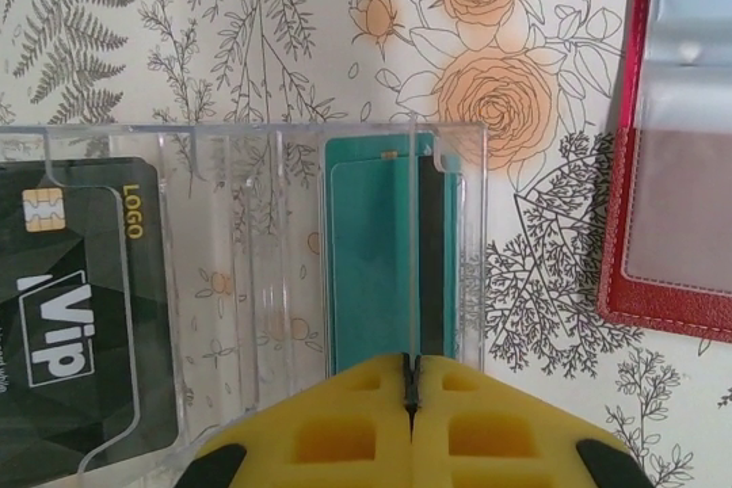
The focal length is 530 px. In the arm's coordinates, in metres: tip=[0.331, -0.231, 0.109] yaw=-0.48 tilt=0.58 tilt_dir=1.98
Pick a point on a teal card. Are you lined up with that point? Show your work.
Teal card: at (370, 258)
Going straight down, the gripper lands at: (535, 266)
Offset right in the image ≈ -0.030 m
Offset up in the image ≈ 0.012 m
Image right, in the arm's axes = (cos(yaw), sin(yaw)) = (cos(-0.48), sin(-0.48)) = (0.887, -0.462)
Image up, in the arm's axes = (-sin(yaw), cos(yaw)) = (0.462, 0.887)
Move = offset right · image right + offset up · image up = -0.030 · (0.887, -0.462) + 0.012 · (0.462, 0.887) = (-0.021, 0.025) m
Target = tip + move = (0.331, -0.231) + (-0.021, 0.025) = (0.310, -0.206) m
Length of the move = √((-0.021)² + 0.025²) = 0.033 m
Lined up (within 0.02 m)? 0.033 ≥ 0.02, so no
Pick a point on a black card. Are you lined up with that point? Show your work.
Black card: at (56, 312)
Going straight down, the gripper lands at: (535, 266)
Offset right in the image ≈ -0.104 m
Offset up in the image ≈ -0.001 m
Image right, in the arm's axes = (cos(yaw), sin(yaw)) = (cos(-0.48), sin(-0.48)) = (0.887, -0.462)
Image up, in the arm's axes = (-sin(yaw), cos(yaw)) = (0.462, 0.887)
Move = offset right · image right + offset up · image up = -0.104 · (0.887, -0.462) + (-0.001) · (0.462, 0.887) = (-0.093, 0.047) m
Target = tip + move = (0.331, -0.231) + (-0.093, 0.047) = (0.238, -0.184) m
Length of the move = √((-0.093)² + 0.047²) = 0.104 m
Lined up (within 0.02 m)? 0.104 ≥ 0.02, so no
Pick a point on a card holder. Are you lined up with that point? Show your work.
Card holder: at (622, 205)
Going straight down, the gripper lands at: (535, 266)
Offset right in the image ≈ 0.027 m
Offset up in the image ≈ 0.023 m
Image right, in the arm's axes = (cos(yaw), sin(yaw)) = (cos(-0.48), sin(-0.48)) = (0.887, -0.462)
Image up, in the arm's axes = (-sin(yaw), cos(yaw)) = (0.462, 0.887)
Move = offset right · image right + offset up · image up = 0.027 · (0.887, -0.462) + 0.023 · (0.462, 0.887) = (0.035, 0.008) m
Target = tip + move = (0.331, -0.231) + (0.035, 0.008) = (0.366, -0.223) m
Length of the move = √(0.035² + 0.008²) = 0.036 m
Lined up (within 0.02 m)? 0.036 ≥ 0.02, so no
